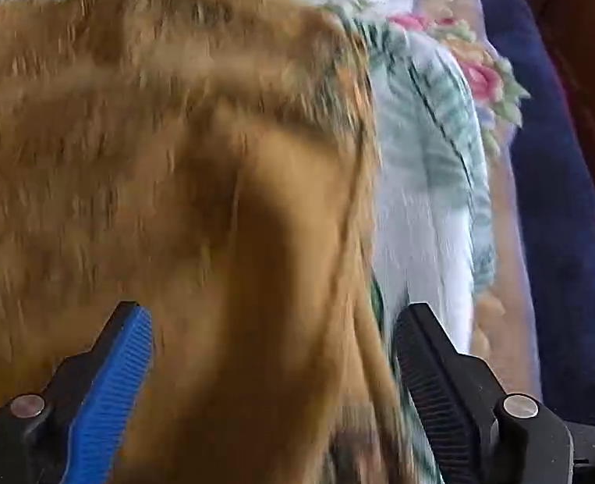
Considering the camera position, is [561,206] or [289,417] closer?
[289,417]

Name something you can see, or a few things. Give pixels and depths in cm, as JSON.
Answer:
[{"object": "cloth", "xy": [90, 163], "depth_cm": 18.1}]

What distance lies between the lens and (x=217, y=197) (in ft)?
0.546

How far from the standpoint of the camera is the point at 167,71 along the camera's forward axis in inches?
8.13

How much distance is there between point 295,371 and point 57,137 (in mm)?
147

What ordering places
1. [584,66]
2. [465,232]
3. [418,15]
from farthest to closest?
[584,66] > [418,15] > [465,232]

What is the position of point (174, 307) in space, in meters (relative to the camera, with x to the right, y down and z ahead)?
(-0.038, 0.021, 0.148)

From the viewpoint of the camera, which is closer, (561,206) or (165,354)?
(165,354)

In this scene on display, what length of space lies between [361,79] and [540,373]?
37.8 cm

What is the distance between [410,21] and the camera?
82.5 centimetres

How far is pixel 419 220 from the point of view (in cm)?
20.3

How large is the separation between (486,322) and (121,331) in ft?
1.482

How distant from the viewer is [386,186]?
0.692 ft

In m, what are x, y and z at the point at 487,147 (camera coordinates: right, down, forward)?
(0.273, -0.130, 0.643)

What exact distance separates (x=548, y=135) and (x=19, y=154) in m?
0.721

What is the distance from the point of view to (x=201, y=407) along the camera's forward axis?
0.425ft

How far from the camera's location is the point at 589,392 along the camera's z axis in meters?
0.433

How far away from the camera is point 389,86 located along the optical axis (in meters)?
0.253
